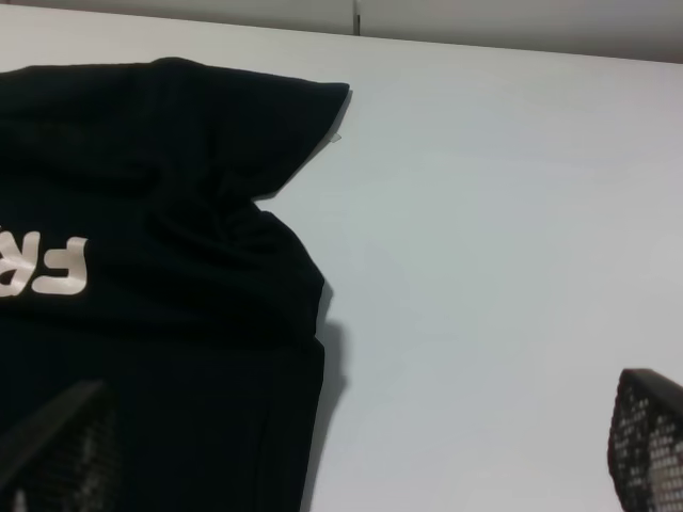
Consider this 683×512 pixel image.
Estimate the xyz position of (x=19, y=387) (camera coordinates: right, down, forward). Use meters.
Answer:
(-0.197, 0.080, 0.400)

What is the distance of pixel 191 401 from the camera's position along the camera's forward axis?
15.30 inches

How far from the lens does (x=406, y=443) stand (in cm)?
36.6

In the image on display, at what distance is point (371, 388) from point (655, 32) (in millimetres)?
474

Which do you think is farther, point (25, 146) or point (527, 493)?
point (25, 146)

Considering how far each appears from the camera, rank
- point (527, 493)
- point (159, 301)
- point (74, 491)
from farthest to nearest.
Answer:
point (159, 301) > point (527, 493) > point (74, 491)

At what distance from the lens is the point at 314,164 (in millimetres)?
524

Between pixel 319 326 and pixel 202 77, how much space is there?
0.27 m

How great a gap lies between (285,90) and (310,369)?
28.1 cm

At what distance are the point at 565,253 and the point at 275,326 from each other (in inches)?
8.11

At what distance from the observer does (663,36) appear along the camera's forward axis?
0.63 m

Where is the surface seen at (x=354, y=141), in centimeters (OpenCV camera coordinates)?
(0.9, -9.7, 54.3)

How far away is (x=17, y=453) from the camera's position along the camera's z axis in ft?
0.30

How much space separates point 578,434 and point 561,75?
1.192ft

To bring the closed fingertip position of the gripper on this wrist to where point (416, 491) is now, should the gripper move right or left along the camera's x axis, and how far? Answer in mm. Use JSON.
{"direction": "right", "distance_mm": 36}

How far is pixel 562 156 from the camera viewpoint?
52.7 centimetres

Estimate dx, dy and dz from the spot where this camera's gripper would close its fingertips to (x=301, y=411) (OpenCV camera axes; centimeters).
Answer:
(-2.7, 6.0, 26.0)

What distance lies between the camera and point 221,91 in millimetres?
561

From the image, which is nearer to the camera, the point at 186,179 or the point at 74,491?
the point at 74,491

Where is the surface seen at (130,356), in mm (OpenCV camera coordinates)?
(-135, 63, 414)

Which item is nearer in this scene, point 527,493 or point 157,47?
point 527,493

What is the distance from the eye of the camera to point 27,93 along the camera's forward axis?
56.1 centimetres

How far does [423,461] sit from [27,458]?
0.963 feet

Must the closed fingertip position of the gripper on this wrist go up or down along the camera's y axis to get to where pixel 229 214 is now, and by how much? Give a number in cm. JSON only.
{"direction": "up", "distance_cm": 6.2}

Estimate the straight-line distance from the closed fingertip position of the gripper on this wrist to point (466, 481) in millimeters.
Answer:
256

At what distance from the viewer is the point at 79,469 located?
4.26 inches

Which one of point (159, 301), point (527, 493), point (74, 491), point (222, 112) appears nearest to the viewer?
point (74, 491)
